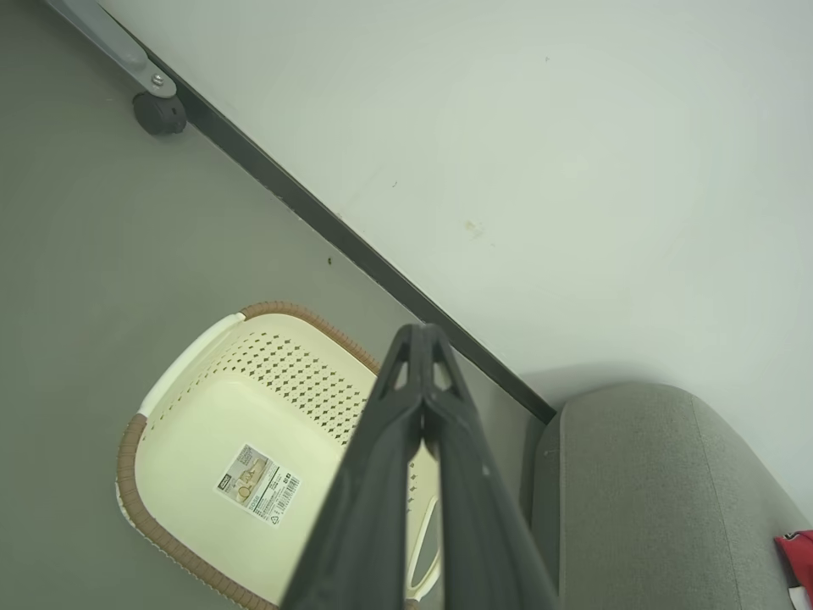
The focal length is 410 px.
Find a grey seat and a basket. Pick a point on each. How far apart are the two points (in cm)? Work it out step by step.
Grey seat: at (664, 509), depth ≈ 54.0 cm
Basket: at (242, 424), depth ≈ 47.7 cm
Difference in the image plane ≈ 55.0 cm
Depth difference = 54.0 − 47.7 = 6.3 cm
Total distance = √(difference in the image plane² + depth difference²) = √(55.0² + 6.3²) = 55.4 cm
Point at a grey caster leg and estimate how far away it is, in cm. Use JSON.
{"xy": [156, 104], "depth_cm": 51.3}
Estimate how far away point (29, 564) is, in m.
0.311
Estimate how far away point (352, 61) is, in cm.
49.5
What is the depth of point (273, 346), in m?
0.453
